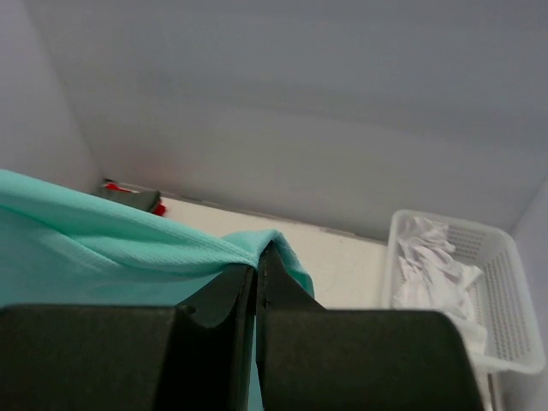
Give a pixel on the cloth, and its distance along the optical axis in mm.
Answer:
(128,244), 139 mm

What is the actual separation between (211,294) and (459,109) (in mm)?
690

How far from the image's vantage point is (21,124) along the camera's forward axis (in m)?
0.837

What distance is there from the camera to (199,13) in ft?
2.186

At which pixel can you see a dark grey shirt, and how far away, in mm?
(128, 194), 920 mm

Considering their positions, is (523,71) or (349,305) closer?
(523,71)

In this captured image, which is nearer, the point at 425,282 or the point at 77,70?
the point at 425,282

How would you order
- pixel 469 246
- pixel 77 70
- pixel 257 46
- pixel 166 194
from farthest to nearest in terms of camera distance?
pixel 166 194
pixel 77 70
pixel 469 246
pixel 257 46

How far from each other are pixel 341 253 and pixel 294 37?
0.507m

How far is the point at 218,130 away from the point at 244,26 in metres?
0.261

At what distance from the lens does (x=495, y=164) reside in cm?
67.8

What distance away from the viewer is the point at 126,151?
100.9 cm

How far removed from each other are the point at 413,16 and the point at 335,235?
52.5 cm

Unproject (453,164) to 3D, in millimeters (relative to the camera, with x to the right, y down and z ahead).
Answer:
(380, -97, 706)

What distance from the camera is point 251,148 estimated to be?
0.850 meters

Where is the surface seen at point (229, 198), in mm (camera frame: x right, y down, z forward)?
(-134, -37, 997)

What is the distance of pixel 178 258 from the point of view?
0.428 feet

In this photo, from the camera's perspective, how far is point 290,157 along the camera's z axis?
2.713 feet

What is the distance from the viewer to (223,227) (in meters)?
0.928
